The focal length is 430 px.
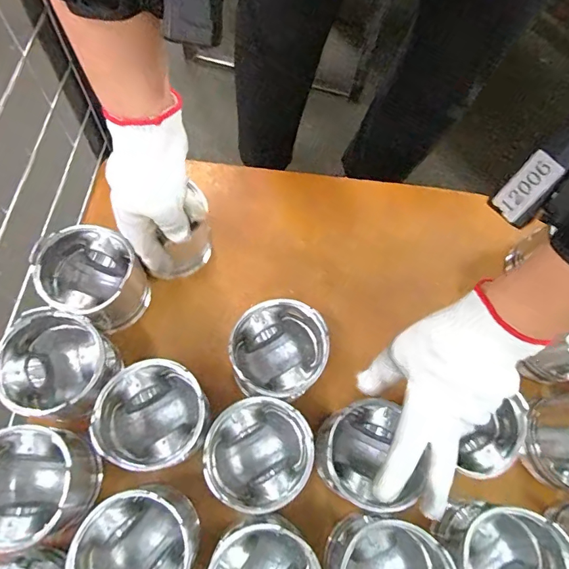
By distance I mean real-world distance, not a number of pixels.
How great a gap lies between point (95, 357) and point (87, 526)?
0.131 metres

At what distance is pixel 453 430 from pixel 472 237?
10.50 inches

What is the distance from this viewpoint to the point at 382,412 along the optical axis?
15.02 inches

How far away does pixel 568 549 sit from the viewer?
13.08 inches

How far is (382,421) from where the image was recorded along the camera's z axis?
388 millimetres

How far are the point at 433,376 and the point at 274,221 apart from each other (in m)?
0.281

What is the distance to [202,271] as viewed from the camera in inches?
19.44

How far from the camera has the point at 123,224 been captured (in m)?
0.367

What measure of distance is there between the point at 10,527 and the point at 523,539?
432mm

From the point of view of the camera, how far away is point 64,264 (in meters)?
0.443

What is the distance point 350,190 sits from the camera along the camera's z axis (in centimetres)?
55.3

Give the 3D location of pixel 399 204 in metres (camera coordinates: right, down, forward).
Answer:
(0.145, -0.100, 0.543)

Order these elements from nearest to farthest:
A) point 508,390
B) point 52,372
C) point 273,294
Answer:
point 508,390 < point 52,372 < point 273,294

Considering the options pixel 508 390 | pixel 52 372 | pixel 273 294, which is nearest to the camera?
pixel 508 390

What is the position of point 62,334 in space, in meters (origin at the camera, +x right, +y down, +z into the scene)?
(-0.217, 0.048, 0.420)

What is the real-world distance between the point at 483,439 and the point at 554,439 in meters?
0.068

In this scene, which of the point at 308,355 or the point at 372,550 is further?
the point at 308,355

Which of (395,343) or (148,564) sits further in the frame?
(148,564)

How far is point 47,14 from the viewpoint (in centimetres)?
37.9

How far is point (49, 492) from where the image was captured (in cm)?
38.3

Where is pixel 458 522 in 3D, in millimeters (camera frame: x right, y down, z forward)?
(154, 210, 382)

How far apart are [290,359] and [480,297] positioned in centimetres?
21.2
